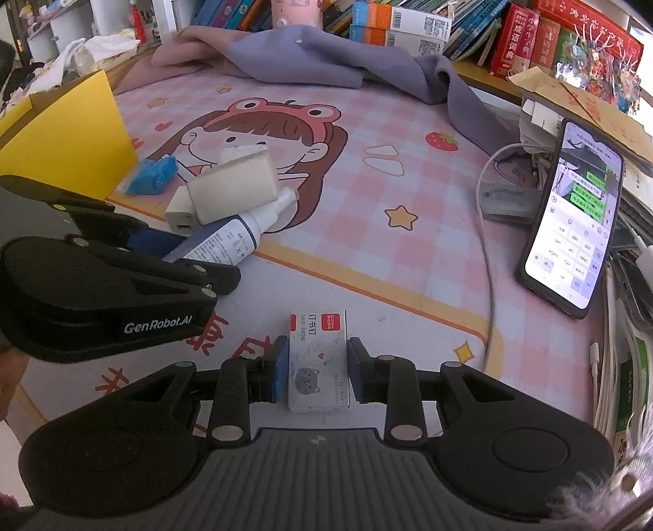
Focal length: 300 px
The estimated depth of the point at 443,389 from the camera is 7.8 centimeters.
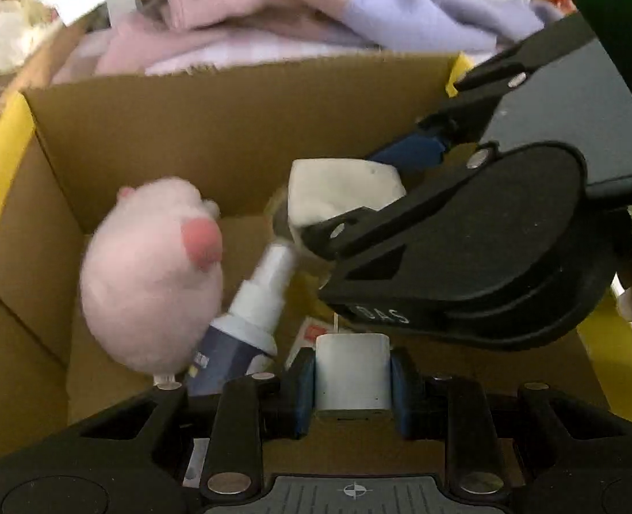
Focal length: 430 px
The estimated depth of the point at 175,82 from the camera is 18.7 centimeters.
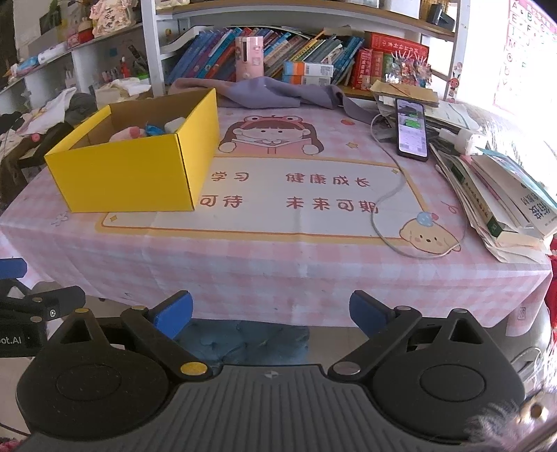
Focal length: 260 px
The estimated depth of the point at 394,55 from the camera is 58.8 centimeters.
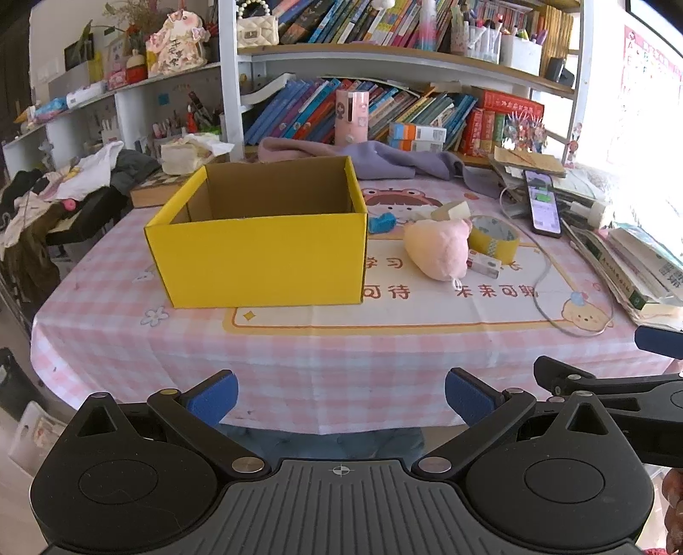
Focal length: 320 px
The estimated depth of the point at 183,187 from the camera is 37.1 centimeters.
